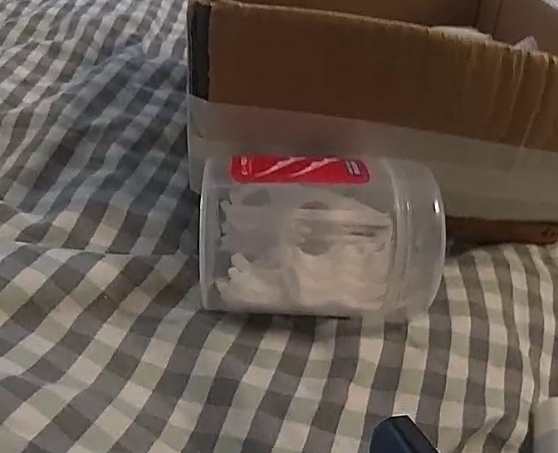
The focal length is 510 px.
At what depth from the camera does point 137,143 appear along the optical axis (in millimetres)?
256

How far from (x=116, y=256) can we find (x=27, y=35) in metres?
0.274

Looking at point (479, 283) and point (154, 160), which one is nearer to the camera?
point (479, 283)

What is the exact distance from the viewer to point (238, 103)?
19.0cm

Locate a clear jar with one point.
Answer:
[320,236]

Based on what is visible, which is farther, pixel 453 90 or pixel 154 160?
pixel 154 160

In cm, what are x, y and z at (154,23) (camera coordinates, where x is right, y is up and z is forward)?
(-9.0, 15.9, 36.7)

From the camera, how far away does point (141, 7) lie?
0.383 metres

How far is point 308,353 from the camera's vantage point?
178 mm

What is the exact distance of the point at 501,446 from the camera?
0.538 ft

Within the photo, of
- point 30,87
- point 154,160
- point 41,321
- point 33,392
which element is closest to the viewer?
point 33,392

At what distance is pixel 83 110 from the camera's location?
26.2 cm

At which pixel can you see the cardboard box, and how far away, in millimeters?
(412,70), 184 millimeters

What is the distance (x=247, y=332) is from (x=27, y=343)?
7.8cm

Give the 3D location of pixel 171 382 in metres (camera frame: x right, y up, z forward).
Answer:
(-0.034, -0.051, 0.159)

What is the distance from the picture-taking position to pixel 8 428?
11.4 centimetres

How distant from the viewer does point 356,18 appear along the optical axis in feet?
0.563

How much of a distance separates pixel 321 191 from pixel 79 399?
0.337ft

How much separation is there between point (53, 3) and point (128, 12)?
90 millimetres
